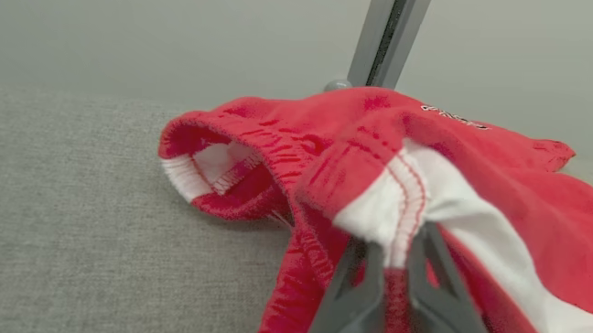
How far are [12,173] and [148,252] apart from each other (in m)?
0.066

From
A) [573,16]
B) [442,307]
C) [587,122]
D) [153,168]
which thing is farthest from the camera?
[587,122]

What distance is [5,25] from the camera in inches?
21.39

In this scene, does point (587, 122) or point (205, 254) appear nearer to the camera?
point (205, 254)

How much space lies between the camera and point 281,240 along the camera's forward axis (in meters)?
0.197

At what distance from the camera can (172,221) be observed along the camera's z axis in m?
0.194

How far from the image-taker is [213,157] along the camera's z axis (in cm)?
20.0

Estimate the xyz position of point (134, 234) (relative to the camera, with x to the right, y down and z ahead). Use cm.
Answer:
(-5.9, 2.6, 18.5)

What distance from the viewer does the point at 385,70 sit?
611mm

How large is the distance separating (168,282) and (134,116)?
110 millimetres

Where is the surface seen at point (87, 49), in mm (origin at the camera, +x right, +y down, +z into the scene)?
(-226, -128, 566)

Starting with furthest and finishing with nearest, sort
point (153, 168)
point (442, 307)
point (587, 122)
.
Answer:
point (587, 122) > point (153, 168) > point (442, 307)

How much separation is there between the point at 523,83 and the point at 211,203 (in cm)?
58.1

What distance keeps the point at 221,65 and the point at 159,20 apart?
81 millimetres

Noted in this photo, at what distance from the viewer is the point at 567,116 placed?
2.165 feet

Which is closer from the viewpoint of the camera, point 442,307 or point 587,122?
point 442,307

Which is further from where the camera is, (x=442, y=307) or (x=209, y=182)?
(x=209, y=182)

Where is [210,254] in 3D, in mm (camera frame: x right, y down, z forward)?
(-32, 34, 183)

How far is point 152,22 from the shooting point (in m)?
0.550

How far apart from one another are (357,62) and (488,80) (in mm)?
195

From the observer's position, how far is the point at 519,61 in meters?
0.597

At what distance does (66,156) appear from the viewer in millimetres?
216

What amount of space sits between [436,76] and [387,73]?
7.2cm
